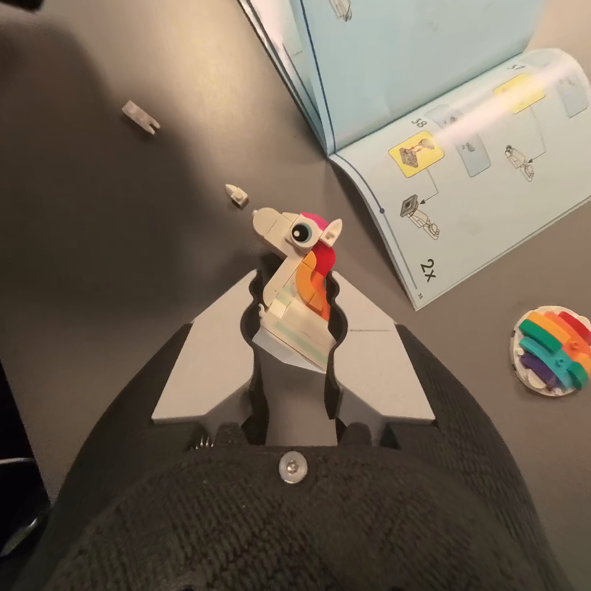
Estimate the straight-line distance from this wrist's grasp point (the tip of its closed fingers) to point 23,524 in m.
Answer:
0.38

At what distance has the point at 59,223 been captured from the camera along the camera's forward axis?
152 mm

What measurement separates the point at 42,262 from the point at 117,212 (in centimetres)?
5.3

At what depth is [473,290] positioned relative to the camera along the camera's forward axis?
17.7 cm

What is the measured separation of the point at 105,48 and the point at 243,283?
181mm

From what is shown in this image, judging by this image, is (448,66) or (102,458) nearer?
(102,458)

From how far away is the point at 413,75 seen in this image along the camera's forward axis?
0.16 meters

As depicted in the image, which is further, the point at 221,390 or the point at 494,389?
the point at 494,389

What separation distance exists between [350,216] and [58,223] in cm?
18.5

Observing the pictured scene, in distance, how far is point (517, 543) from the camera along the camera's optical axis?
0.04 meters

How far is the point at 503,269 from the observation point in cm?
18.0

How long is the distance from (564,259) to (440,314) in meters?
0.11

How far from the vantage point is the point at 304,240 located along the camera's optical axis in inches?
5.27

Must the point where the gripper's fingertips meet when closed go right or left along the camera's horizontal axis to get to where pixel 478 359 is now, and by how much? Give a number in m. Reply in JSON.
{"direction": "right", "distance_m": 0.130}

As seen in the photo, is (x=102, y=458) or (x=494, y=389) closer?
(x=102, y=458)

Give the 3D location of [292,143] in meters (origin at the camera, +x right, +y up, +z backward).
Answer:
(-0.002, 0.103, -0.167)

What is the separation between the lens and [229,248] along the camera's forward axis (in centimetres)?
16.2

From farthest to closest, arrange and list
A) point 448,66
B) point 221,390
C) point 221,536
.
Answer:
1. point 448,66
2. point 221,390
3. point 221,536

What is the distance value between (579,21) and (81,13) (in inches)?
13.94

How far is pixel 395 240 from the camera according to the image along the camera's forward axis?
160 millimetres

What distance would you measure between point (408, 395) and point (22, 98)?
260 mm

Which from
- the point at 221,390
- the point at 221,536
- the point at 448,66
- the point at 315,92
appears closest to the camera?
the point at 221,536

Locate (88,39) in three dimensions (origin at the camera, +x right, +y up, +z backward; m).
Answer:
(-0.130, 0.161, -0.155)

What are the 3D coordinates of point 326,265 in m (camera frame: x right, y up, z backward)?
(0.018, 0.017, -0.140)

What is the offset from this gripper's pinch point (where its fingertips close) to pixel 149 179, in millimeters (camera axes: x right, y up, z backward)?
(-93, 60, -4)

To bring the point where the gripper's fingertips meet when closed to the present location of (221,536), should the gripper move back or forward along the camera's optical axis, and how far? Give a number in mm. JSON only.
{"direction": "back", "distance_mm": 112}

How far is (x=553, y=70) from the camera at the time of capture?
164mm
